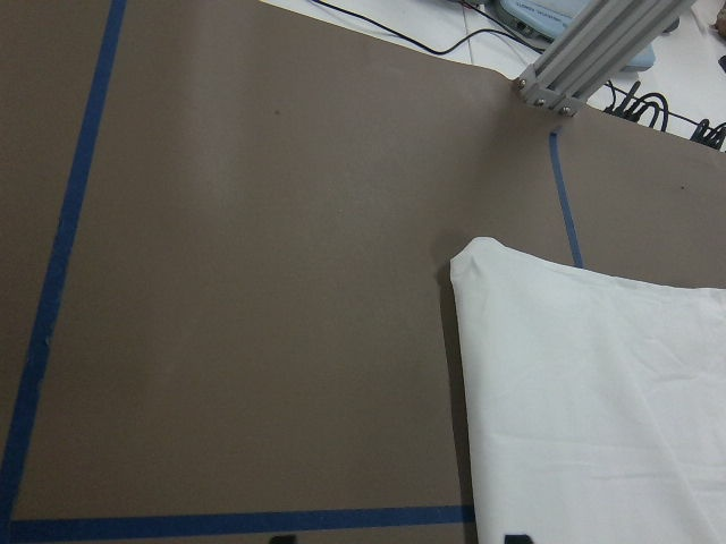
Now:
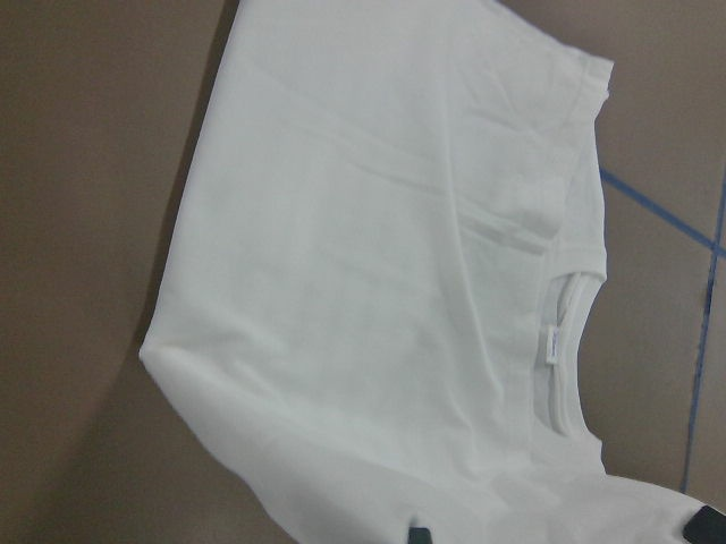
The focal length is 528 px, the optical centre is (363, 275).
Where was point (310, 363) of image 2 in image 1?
out of view
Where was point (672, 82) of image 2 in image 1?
out of view
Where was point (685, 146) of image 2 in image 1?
out of view
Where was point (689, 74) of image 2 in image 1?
out of view
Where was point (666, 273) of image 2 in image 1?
out of view
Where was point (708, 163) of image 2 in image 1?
out of view
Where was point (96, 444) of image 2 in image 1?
out of view
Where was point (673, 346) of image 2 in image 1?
out of view
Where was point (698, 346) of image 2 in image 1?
out of view
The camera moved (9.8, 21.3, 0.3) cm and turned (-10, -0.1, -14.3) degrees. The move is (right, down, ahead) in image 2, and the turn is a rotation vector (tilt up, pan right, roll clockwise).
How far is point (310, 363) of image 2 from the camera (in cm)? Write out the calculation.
Match in image 1: out of view, so can't triangulate
Estimated depth ≈ 32.7 cm
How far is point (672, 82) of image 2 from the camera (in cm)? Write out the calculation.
Match in image 1: out of view, so can't triangulate
Estimated depth ≈ 57.8 cm
